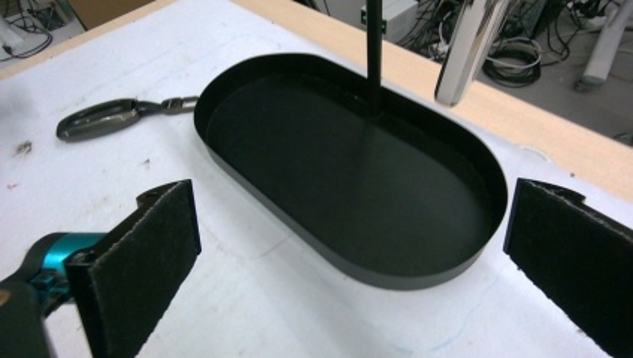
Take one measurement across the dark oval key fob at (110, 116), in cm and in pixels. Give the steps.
True size ≈ 13.4 cm
Opposite edges: (57, 131), (184, 97)
Size in pixels = √((184 - 57)² + (131 - 97)²) = 131 px
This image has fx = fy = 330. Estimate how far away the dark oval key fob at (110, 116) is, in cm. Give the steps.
Depth = focal length · true size / size in pixels = 330 · 13.4 / 131 = 33.8 cm
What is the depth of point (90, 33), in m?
0.536
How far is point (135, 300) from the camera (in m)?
0.065
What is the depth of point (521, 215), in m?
0.088
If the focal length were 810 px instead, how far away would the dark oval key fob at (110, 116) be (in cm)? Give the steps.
Depth = focal length · true size / size in pixels = 810 · 13.4 / 131 = 82.9 cm
